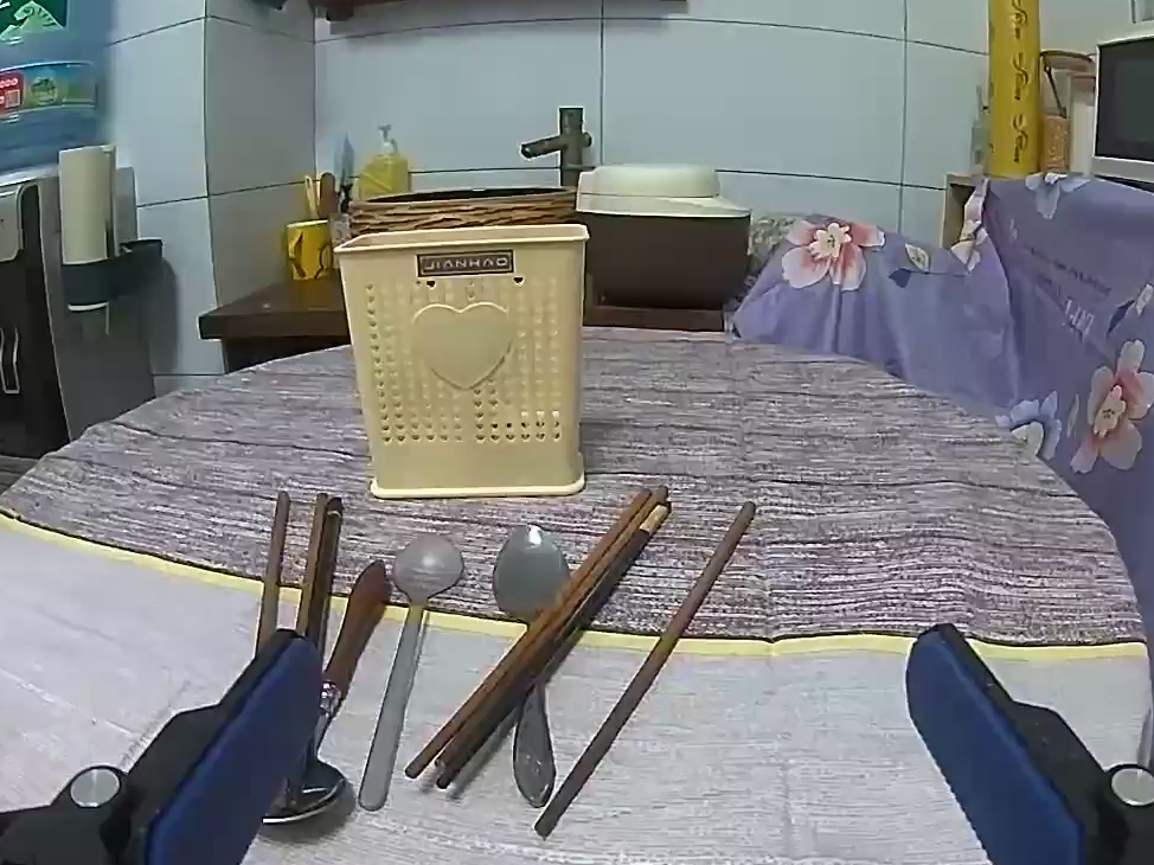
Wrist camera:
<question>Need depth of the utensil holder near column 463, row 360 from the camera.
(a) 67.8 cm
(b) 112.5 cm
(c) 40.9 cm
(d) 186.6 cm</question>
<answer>(c) 40.9 cm</answer>
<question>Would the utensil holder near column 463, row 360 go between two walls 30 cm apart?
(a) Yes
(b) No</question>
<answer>(a) Yes</answer>
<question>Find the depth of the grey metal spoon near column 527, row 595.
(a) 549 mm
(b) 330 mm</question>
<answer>(b) 330 mm</answer>
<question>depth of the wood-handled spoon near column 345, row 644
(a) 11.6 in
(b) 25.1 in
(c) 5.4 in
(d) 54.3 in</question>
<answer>(a) 11.6 in</answer>
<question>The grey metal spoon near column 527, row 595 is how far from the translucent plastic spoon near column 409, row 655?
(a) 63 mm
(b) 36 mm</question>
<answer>(a) 63 mm</answer>
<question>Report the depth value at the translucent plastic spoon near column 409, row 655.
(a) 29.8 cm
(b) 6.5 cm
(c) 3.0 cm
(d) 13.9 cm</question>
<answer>(a) 29.8 cm</answer>
